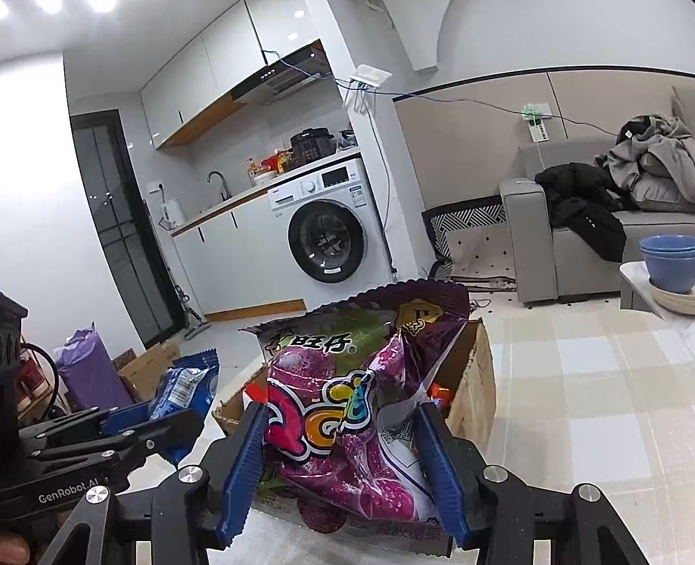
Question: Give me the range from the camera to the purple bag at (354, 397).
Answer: Maybe 0.10 m.

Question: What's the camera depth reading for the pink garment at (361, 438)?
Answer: This photo doesn't show any pink garment.

